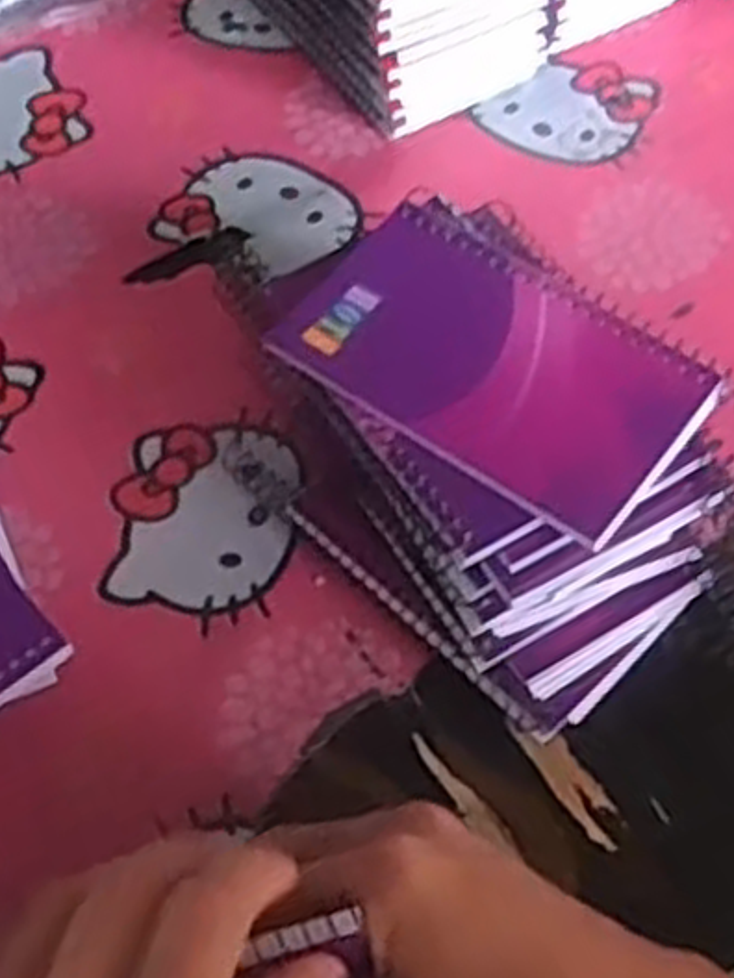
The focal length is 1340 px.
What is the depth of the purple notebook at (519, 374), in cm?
43.6
